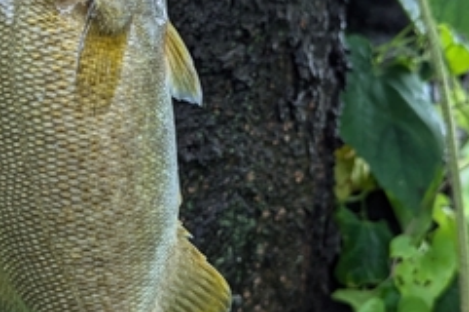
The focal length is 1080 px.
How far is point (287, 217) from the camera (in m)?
0.377
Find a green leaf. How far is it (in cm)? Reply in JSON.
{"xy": [392, 125], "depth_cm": 39.6}
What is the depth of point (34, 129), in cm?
26.2
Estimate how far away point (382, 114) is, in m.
0.398
